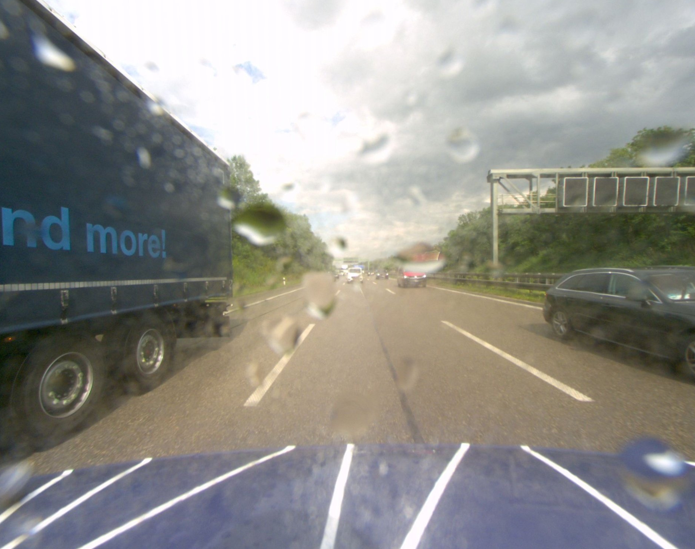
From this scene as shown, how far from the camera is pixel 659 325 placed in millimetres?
4643

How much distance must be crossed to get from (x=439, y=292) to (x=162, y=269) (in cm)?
1965

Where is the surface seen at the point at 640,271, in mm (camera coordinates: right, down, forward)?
(33233, -355, 38035)

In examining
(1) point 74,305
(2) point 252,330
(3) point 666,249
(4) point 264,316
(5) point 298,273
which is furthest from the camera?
(5) point 298,273

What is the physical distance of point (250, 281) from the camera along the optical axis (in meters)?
37.5

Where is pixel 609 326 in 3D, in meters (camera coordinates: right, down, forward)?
(4.37, 0.87, 5.60)

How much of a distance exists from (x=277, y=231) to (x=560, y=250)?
51.8 metres

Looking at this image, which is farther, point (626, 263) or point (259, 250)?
point (259, 250)

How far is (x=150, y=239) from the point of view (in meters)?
4.49

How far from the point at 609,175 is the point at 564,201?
369cm

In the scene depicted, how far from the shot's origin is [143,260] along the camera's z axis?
14.2 ft

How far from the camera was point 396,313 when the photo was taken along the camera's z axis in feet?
41.5

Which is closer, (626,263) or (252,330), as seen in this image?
(252,330)

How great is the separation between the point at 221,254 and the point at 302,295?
54.5 ft

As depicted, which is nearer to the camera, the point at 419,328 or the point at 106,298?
the point at 106,298

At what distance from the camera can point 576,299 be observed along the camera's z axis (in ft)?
20.4

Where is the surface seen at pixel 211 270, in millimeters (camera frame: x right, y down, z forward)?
(-2537, -59, 6305)

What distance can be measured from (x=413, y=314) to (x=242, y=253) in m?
33.2

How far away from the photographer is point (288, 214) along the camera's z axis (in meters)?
69.5

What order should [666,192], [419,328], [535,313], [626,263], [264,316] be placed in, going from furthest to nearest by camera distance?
[626,263]
[666,192]
[264,316]
[419,328]
[535,313]

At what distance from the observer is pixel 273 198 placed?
55237 mm

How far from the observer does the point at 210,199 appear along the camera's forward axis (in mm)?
6387

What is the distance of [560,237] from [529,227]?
678cm
